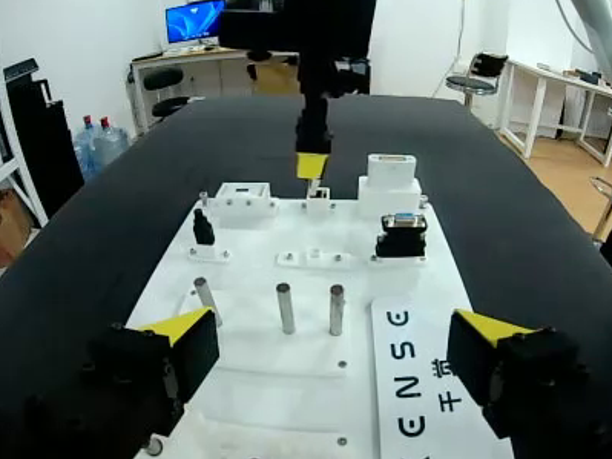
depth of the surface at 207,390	17.0 centimeters
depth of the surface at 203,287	18.6 centimeters
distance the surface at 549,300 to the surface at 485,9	311.1 centimeters
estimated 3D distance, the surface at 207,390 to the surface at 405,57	306.9 centimeters
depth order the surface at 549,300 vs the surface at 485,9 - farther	the surface at 485,9
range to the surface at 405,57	256.2 centimeters
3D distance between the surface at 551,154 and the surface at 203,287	308.5 centimeters
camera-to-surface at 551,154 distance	220.9 centimeters
